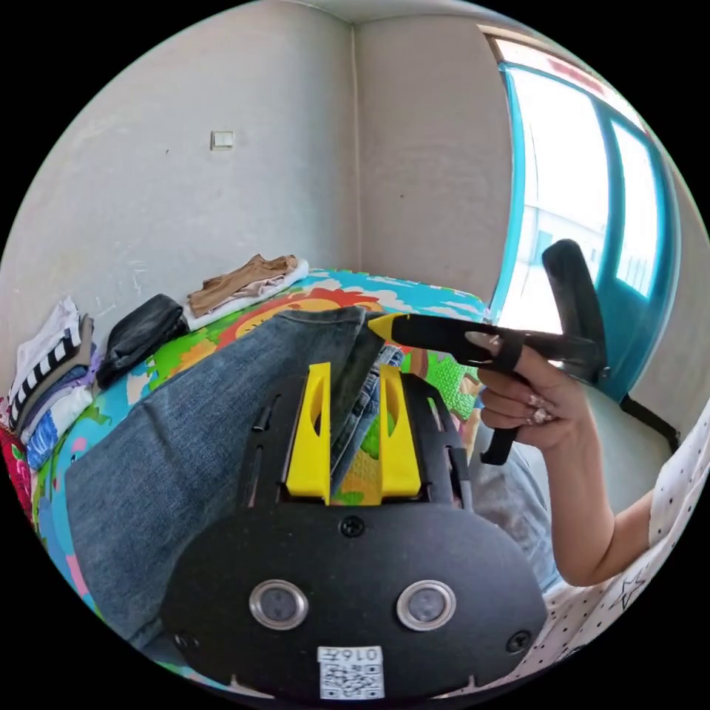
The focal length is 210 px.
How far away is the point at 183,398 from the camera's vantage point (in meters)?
0.24

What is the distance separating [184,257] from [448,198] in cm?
165.3

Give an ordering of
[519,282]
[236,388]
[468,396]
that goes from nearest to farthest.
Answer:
[236,388] → [468,396] → [519,282]

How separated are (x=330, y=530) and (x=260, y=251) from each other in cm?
127.5

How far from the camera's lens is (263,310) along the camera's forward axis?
60.5cm

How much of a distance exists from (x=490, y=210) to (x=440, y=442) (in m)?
1.69

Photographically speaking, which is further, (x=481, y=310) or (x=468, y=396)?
(x=481, y=310)

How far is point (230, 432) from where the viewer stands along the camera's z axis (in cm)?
22.1

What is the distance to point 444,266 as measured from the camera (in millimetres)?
1444

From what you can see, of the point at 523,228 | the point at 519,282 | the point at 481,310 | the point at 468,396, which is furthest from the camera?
the point at 519,282

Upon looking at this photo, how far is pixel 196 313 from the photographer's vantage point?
1.777 ft

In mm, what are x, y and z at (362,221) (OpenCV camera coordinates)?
(54, -1221, 1563)

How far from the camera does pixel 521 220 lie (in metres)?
0.94

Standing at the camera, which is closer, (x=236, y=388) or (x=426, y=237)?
(x=236, y=388)

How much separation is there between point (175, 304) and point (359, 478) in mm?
721

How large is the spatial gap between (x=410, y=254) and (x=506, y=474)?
1.67m

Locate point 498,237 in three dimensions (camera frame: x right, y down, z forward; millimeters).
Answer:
(998, -879, 1097)

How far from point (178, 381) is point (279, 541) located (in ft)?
1.16

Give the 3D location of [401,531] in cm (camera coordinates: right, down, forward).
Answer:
(1.2, 4.5, 4.4)

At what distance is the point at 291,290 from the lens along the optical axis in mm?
733

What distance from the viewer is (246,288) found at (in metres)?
0.62

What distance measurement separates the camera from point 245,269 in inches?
29.88

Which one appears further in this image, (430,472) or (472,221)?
(472,221)
